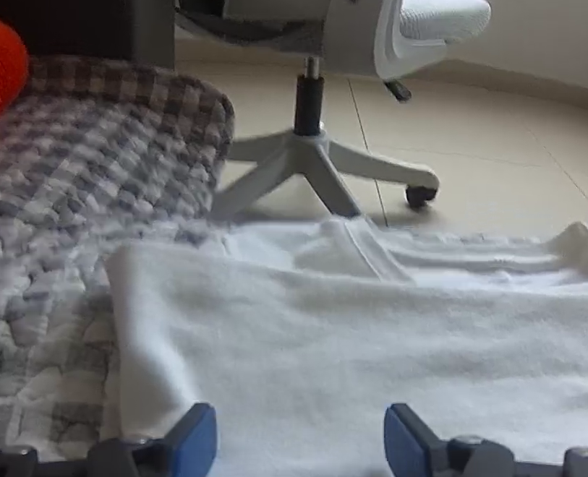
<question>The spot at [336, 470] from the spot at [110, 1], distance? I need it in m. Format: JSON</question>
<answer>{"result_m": 0.502}</answer>
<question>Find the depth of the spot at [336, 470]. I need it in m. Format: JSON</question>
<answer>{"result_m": 0.153}</answer>
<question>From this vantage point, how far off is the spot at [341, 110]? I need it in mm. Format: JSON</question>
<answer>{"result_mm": 1650}</answer>
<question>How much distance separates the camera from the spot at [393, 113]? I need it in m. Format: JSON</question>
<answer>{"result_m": 1.668}</answer>
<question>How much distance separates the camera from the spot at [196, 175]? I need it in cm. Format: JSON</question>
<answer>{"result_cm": 50.2}</answer>
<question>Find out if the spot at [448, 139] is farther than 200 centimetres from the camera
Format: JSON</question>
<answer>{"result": false}</answer>
